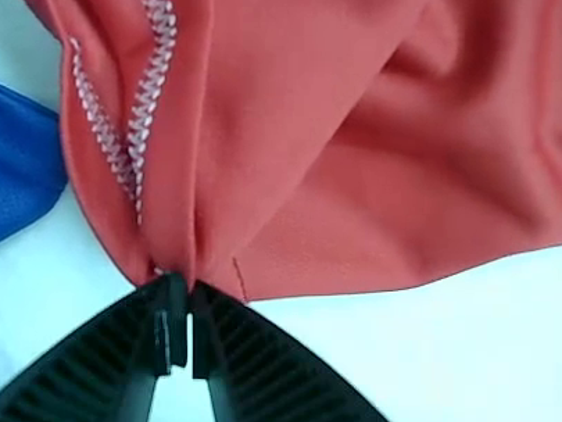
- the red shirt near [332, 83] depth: 15.2 centimetres
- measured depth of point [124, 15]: 14.3 centimetres
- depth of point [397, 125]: 16.2 centimetres
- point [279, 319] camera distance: 18.3 centimetres
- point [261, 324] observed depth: 11.4 centimetres
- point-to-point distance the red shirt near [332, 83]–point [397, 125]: 2.2 centimetres
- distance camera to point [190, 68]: 14.3 centimetres
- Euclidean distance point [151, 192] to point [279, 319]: 6.0 centimetres
